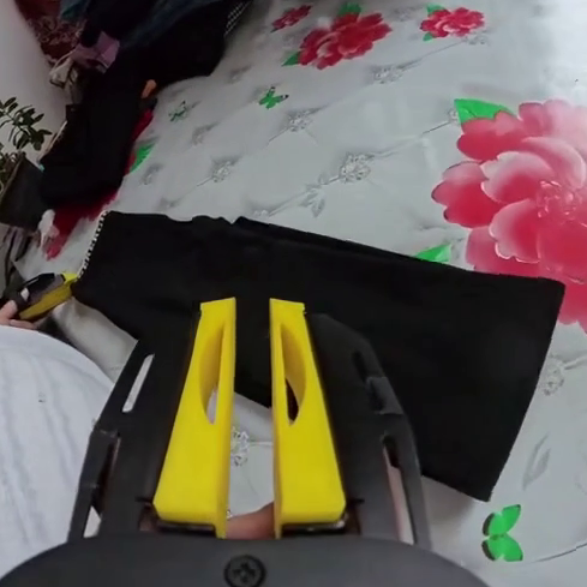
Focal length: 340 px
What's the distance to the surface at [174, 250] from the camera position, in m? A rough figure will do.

Maybe 0.44 m.

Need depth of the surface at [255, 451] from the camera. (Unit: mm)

The camera is 290 mm from the surface at [255, 451].

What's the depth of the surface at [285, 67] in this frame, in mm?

Roughly 505 mm from the viewpoint.

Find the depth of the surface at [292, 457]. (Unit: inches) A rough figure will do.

It's roughly 3 in from the lens.

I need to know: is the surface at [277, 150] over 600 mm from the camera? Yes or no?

No.

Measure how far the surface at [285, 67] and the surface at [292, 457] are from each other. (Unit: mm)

Best guess: 603 mm.

